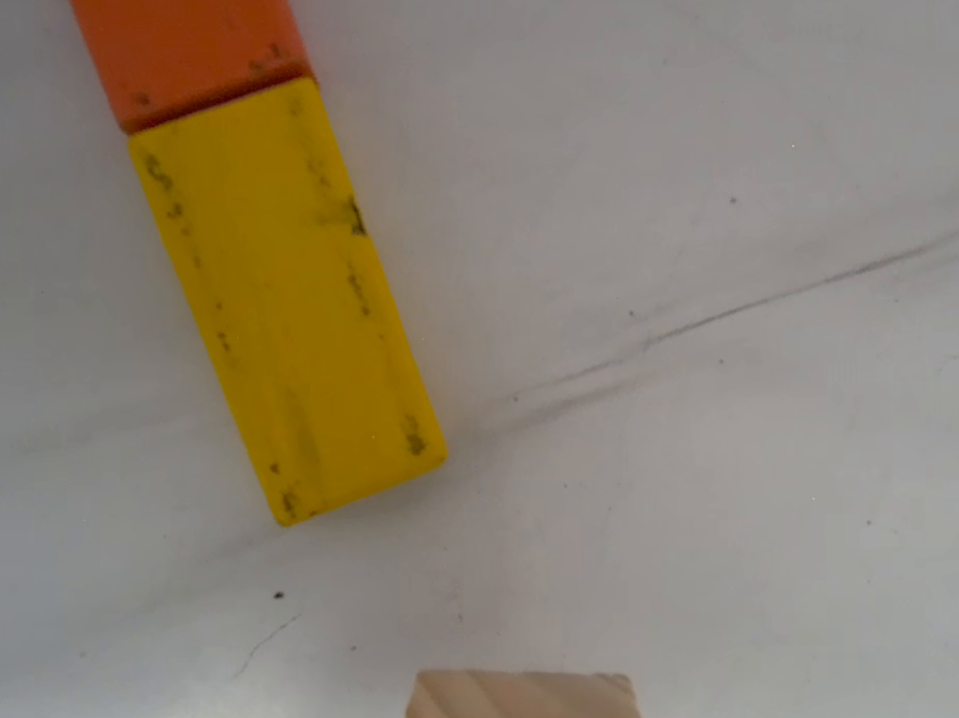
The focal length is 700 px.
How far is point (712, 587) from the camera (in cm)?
13.4
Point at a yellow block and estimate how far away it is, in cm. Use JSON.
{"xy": [244, 173], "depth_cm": 10.1}
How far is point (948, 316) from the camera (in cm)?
13.5
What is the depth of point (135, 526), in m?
0.119
